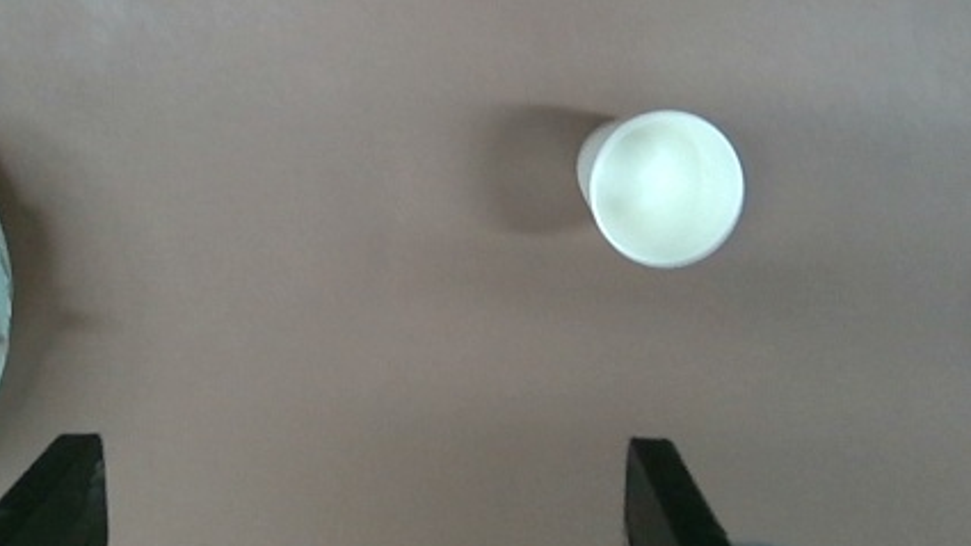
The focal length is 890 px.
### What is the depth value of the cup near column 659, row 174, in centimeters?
46.4cm

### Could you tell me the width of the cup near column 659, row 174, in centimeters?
7.7cm

